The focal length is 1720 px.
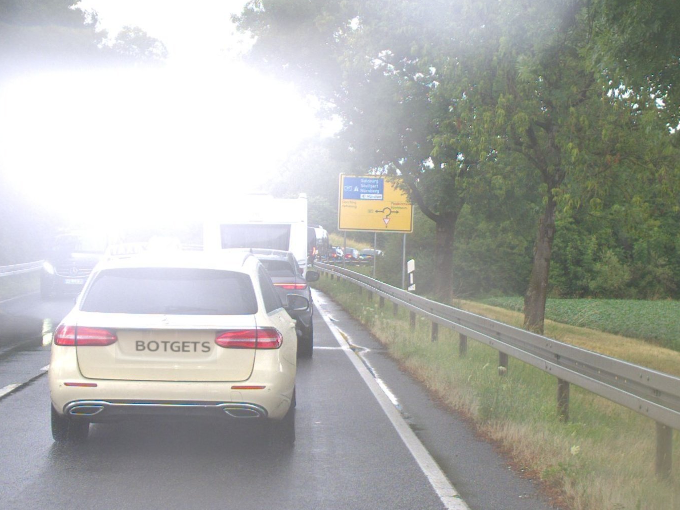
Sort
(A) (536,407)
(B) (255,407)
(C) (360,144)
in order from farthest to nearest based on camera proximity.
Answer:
(C) (360,144), (A) (536,407), (B) (255,407)

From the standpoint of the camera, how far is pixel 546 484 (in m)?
11.3

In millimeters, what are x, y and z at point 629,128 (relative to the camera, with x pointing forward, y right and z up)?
(38131, 6369, 2762)

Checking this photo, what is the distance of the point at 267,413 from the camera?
39.2 ft

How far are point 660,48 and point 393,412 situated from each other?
4.19m

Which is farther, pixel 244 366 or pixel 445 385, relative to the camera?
pixel 445 385

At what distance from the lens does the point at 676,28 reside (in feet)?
48.5

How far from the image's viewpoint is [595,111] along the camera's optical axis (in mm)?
34932

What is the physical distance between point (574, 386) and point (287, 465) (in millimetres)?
5546

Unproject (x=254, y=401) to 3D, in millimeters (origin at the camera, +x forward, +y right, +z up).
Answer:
(11938, -595, -1010)

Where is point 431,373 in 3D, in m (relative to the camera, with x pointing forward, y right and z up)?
(20.66, 1.09, -1.41)

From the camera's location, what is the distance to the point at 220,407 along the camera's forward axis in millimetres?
11898

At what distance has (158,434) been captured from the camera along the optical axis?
1196cm

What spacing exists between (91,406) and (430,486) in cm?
247

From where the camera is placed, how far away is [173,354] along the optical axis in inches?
471

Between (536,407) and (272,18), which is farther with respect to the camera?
(272,18)

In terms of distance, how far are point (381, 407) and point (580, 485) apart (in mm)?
6111

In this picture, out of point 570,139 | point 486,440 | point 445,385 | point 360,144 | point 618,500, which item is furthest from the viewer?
point 360,144

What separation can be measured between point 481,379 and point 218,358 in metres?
6.85

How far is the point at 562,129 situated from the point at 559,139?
0.61 metres

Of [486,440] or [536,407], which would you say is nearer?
[486,440]

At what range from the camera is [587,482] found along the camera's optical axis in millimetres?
10746

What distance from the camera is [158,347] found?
1205 centimetres
